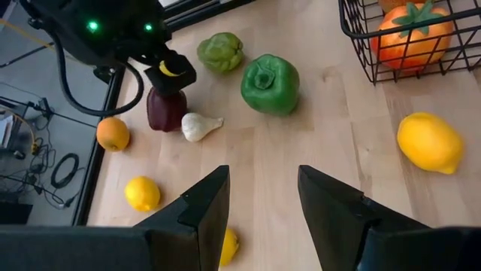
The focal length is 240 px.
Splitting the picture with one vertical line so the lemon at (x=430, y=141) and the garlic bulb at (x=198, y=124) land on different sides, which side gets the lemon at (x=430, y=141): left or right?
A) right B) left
A) right

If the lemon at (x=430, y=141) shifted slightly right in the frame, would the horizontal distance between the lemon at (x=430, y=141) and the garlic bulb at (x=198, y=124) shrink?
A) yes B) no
B) no

